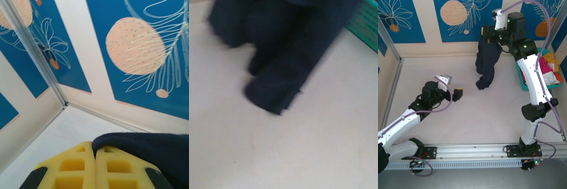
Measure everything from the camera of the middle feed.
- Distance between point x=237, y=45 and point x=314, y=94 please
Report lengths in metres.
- 0.161 m
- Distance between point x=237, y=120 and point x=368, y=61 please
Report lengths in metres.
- 0.321 m
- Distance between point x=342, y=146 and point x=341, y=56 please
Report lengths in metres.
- 0.213 m
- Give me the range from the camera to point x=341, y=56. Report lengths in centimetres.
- 52.1 cm
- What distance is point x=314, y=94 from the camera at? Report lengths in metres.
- 0.436 m
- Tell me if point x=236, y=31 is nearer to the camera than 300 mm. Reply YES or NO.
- NO
